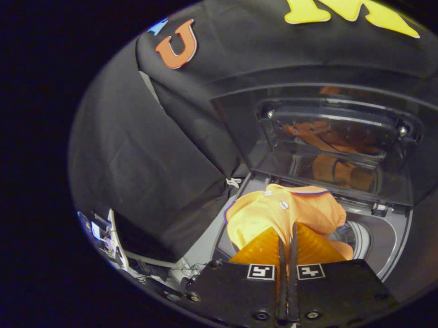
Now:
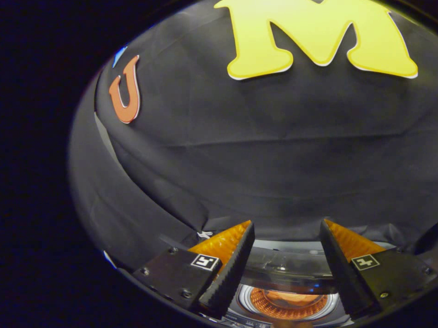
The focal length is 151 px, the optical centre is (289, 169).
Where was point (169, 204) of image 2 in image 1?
[204, 145]
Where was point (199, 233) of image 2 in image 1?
[228, 180]
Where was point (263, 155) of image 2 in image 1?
[307, 81]
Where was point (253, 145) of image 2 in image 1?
[300, 71]
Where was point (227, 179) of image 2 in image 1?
hidden
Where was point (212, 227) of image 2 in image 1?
[242, 174]
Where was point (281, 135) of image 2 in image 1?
[324, 63]
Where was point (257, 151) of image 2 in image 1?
[303, 77]
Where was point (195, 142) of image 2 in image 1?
[246, 71]
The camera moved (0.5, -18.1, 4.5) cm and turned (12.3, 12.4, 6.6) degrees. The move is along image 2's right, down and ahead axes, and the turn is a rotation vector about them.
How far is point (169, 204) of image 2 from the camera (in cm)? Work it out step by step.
Same point in image 1: (204, 145)
Lens distortion: too large to triangulate
Estimated depth ≈ 68.9 cm
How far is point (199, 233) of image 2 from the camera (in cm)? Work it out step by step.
Same point in image 1: (228, 180)
Lens distortion: too large to triangulate
Estimated depth ≈ 93.4 cm
